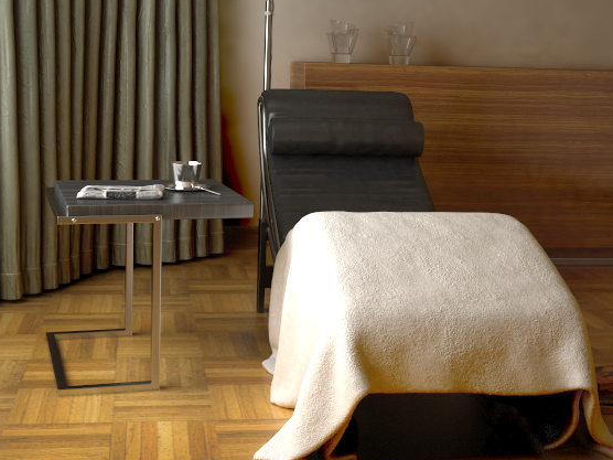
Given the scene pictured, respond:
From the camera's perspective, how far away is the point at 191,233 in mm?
4282

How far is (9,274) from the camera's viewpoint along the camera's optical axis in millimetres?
3493

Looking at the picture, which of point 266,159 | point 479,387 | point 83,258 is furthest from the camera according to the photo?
point 83,258

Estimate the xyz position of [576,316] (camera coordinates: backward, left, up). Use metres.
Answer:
(-2.32, -0.63, -0.20)

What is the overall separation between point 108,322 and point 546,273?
1.58 meters

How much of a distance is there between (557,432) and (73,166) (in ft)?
7.15

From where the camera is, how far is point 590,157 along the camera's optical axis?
447cm

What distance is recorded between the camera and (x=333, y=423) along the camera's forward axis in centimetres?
221

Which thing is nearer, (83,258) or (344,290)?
(344,290)

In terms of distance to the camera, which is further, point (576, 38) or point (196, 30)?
point (576, 38)

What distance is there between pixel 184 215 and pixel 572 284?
2126 mm

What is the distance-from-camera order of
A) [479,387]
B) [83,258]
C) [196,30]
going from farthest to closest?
[196,30], [83,258], [479,387]

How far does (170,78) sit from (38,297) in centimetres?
109

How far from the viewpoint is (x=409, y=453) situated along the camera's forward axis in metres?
2.36

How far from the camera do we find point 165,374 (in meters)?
2.84

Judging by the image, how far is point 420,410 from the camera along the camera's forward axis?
2642 millimetres

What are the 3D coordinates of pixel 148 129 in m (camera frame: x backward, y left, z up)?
(-4.06, 0.67, 0.42)

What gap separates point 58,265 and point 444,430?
6.06ft

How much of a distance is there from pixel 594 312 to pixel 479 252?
143cm

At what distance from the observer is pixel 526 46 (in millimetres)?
4782

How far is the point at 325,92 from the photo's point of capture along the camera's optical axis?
12.2ft

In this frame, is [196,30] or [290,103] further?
[196,30]

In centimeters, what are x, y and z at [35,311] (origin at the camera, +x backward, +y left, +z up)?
(-345, 96, -29)
